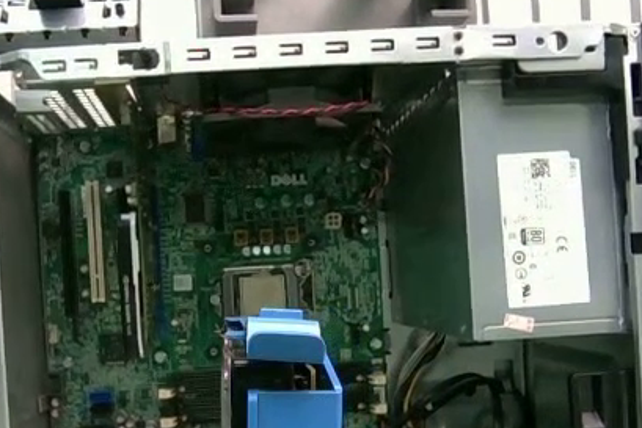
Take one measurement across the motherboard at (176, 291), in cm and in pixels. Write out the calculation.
Physical size ≈ 24.4 cm
Opposite edges: (45, 299), (383, 281)
Size in the image = √((383 - 45)² + (299 - 281)²) = 338 px
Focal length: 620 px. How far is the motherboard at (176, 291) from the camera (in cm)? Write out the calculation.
Depth = focal length · physical size / size in the image = 620 · 24.4 / 338 = 44.8 cm
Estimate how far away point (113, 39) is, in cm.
33.3
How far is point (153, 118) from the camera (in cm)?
42.0
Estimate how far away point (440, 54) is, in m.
0.295
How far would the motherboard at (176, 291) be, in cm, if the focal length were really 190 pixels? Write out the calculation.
Depth = focal length · physical size / size in the image = 190 · 24.4 / 338 = 13.7 cm
